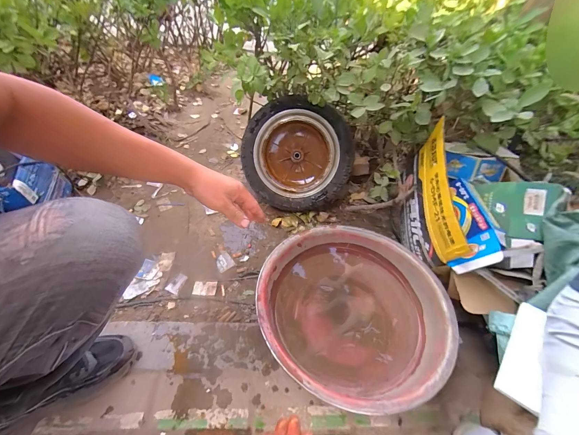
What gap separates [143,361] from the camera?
0.57 meters

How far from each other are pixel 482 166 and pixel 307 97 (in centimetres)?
48.1

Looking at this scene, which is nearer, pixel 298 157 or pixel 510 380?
pixel 510 380

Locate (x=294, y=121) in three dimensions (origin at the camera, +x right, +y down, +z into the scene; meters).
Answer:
(0.016, -0.300, 0.830)

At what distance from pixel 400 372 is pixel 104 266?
553 mm

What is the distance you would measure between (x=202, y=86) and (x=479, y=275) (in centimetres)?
144.2

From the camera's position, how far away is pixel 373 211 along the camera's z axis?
2.811ft

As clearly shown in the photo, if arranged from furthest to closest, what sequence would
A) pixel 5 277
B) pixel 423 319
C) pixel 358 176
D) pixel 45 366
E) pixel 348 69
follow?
1. pixel 358 176
2. pixel 348 69
3. pixel 423 319
4. pixel 45 366
5. pixel 5 277

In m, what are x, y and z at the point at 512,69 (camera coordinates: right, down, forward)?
(0.528, -0.352, 0.629)

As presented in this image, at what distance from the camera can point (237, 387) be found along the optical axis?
547 millimetres

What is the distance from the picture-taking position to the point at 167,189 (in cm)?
95.3

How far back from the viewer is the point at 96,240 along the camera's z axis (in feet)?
0.89

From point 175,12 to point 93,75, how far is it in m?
0.64

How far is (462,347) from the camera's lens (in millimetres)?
645

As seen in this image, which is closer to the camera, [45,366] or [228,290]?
[45,366]

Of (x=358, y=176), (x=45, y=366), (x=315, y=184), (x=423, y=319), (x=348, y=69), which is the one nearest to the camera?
(x=45, y=366)

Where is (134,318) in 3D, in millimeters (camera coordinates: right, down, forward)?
(-368, 239, 632)

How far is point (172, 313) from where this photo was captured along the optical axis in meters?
0.66

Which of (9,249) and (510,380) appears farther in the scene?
(510,380)

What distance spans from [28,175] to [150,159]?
563 mm

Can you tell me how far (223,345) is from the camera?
1.965ft

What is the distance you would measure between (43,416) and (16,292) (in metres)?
0.43

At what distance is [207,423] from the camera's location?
50.5 cm
